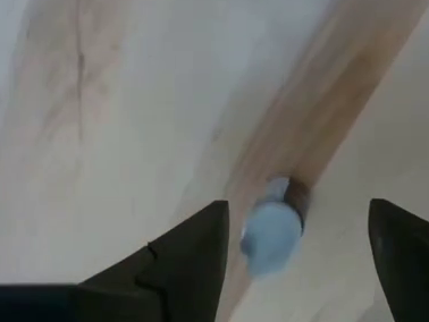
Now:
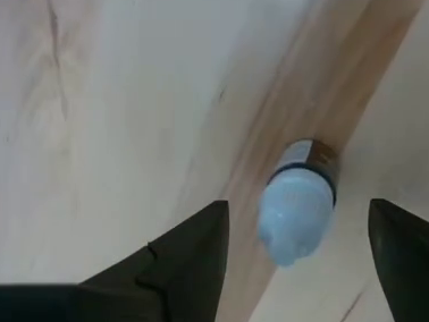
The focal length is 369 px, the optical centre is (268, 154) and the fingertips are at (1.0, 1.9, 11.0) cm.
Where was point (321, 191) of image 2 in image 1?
[293, 220]
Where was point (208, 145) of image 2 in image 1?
[203, 172]
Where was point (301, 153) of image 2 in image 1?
[279, 188]
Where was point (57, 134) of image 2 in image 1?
[71, 152]
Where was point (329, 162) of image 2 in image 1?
[302, 197]
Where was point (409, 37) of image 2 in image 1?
[371, 102]
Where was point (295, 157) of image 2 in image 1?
[275, 190]
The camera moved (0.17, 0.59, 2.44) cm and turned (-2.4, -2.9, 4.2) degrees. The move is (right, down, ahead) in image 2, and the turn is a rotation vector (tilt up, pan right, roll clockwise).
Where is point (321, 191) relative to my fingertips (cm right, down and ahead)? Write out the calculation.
In image 1: (293, 220)
Lens distortion: small
With the camera's turn undone = (293, 220) rotated by (2.4, 2.9, -4.2) degrees = (316, 202)
Disparity in y = 202 - 191 = 11 px
Pixels from centre = 202 - 154 = 48 px
Depth = (focal length × move down - pixels from centre × move ahead) / disparity = (369 × 0.59 - 48 × 2.44) / 11 = (217.71 - 117.12) / 11 = 100.59 / 11 = 9.1 cm
Right of the camera = (x - centre x) × depth / focal length = (321 - 268) × 9.1 / 369 = 1.3 cm
Down from the camera = (y - centre y) × depth / focal length = (191 - 154) × 9.1 / 369 = 0.9 cm
From the fingertips = (right, down, depth) - fingertips = (1.3, 0.9, 9.1) - (1.0, 1.9, 11.0) = (0.3, -1.0, -1.9) cm
Between the fingers? maybe
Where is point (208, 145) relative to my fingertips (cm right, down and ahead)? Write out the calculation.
In image 1: (203, 172)
Lens distortion: small
With the camera's turn undone = (203, 172) rotated by (2.4, 2.9, -4.2) degrees = (223, 160)
Disparity in x = 223 - 208 = 15 px
Pixels from centre = 223 - 268 = -45 px
Depth = (focal length × move right - pixels from centre × move ahead) / disparity = (369 × 0.17 - (-45) × 2.44) / 15 = (62.73 - (-109.8)) / 15 = 172.53 / 15 = 11.5 cm
Right of the camera = (x - centre x) × depth / focal length = (208 - 268) × 11.5 / 369 = -1.9 cm
Down from the camera = (y - centre y) × depth / focal length = (145 - 154) × 11.5 / 369 = -0.3 cm
From the fingertips = (right, down, depth) - fingertips = (-1.9, -0.3, 11.5) - (1.0, 1.9, 11.0) = (-2.9, -2.2, 0.5) cm
Between the fingers? no
